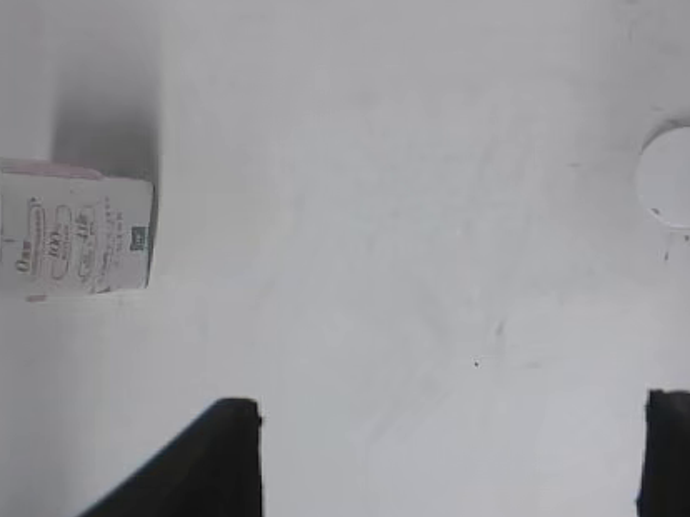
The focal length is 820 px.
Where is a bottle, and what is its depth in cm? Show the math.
Pixel: (32, 229)
Edges: (39, 162), (39, 299)
Size in pixels = 299 - 162 = 137 px
True size: about 5.5 cm
Depth = focal length * true size / size in pixels = 820 * 5.5 / 137 = 32.9 cm
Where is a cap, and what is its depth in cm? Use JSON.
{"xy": [689, 174], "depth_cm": 31.7}
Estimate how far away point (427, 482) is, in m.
0.366
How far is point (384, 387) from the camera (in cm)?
36.8
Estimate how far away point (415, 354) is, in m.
0.361
